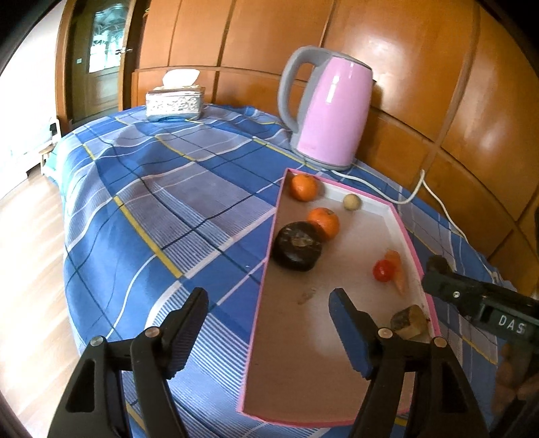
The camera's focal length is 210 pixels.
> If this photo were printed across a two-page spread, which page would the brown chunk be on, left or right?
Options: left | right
right
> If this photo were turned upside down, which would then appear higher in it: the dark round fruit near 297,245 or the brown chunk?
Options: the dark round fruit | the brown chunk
the brown chunk
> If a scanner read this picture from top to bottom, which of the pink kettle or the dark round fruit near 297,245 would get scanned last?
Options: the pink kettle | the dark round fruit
the dark round fruit
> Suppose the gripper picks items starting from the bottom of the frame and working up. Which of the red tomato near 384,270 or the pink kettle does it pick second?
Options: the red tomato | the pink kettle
the pink kettle
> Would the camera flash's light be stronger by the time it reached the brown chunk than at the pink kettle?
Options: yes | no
yes
